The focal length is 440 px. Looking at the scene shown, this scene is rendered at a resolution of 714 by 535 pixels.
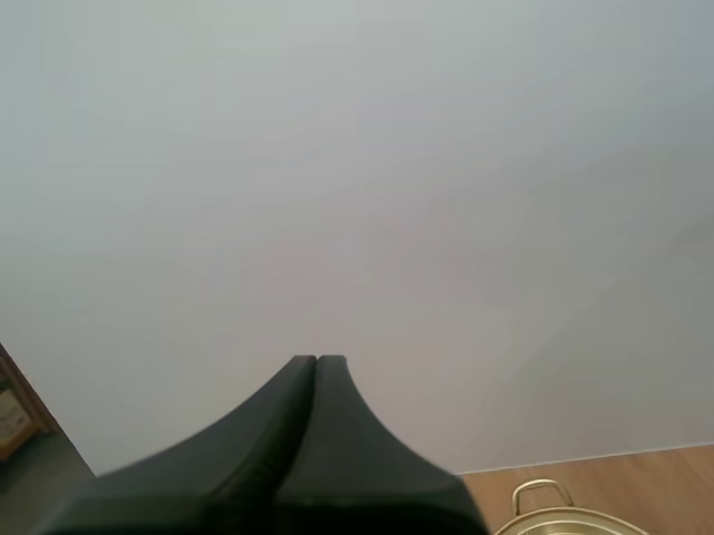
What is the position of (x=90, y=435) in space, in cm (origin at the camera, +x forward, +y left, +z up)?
(53.8, 34.4, -21.2)

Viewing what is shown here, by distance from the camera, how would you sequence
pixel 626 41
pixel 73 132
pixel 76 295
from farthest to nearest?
1. pixel 76 295
2. pixel 73 132
3. pixel 626 41

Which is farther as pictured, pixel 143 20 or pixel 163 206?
pixel 163 206

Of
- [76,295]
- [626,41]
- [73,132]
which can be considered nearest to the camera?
[626,41]

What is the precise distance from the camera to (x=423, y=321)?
1.468 ft

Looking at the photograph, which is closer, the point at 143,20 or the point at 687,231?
the point at 143,20

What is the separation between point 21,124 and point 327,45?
280 mm

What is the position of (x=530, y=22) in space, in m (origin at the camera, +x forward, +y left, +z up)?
(0.336, -0.129, 0.191)

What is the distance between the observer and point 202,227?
0.415 m

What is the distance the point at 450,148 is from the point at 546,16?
0.122 m

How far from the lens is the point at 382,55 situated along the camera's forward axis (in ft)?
1.147

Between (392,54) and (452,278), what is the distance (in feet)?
0.686

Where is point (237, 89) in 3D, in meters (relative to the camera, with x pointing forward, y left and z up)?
(0.363, 0.108, 0.149)

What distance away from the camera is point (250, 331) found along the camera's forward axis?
46.2 cm

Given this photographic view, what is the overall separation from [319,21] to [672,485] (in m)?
0.569

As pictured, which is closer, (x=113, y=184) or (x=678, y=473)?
(x=113, y=184)

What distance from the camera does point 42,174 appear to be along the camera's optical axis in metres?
0.398

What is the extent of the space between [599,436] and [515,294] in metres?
0.215

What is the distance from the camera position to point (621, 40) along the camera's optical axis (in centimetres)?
33.9

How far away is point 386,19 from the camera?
339mm

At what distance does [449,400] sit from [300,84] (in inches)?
14.18

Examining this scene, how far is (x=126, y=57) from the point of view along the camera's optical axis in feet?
1.165

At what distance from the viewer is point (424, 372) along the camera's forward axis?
1.554 ft
